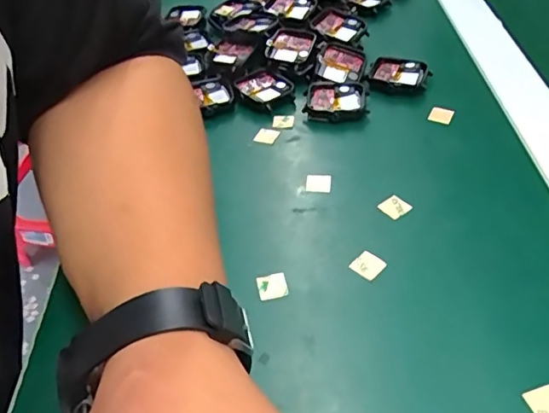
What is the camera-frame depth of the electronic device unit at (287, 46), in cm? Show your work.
Opposite edges: (265, 44), (314, 44)
Real span parallel to the image plane ~ 4.1 cm
Span in the image = 314 - 265 = 49 px
Focal length ~ 530 px
Depth = focal length * real span / span in the image = 530 * 4.1 / 49 = 44.3 cm
